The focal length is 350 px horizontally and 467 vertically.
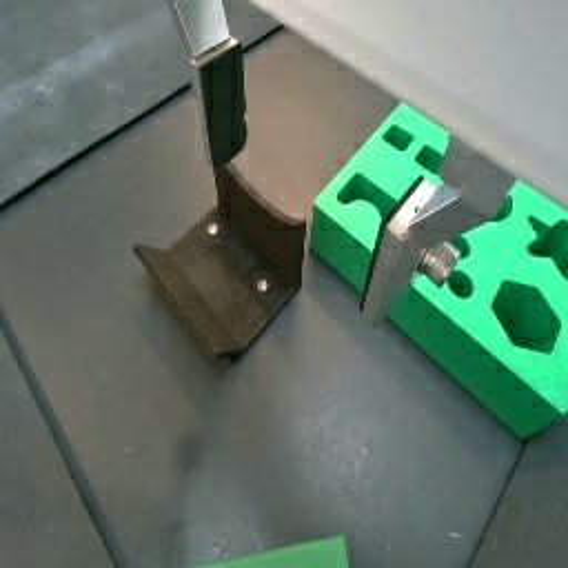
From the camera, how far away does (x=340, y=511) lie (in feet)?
0.852

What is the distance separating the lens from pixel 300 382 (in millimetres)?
303

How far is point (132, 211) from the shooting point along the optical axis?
38.9 centimetres

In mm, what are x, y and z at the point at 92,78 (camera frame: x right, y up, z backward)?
(-230, 191, -425)

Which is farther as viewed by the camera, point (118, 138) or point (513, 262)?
point (118, 138)

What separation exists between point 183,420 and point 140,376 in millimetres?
51

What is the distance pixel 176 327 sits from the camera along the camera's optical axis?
0.326m

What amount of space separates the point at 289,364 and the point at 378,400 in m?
0.080

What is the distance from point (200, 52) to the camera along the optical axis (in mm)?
141

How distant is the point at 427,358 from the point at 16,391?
35.3 centimetres

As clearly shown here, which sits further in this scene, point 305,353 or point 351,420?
point 305,353

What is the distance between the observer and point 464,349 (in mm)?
280

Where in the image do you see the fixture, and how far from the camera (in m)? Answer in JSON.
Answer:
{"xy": [227, 274], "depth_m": 0.344}

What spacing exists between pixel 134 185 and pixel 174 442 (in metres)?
0.239

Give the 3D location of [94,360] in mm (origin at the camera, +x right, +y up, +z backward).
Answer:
(-165, -52, -311)

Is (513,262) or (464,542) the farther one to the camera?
(513,262)

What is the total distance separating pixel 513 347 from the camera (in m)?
0.264

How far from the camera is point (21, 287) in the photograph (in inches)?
13.52
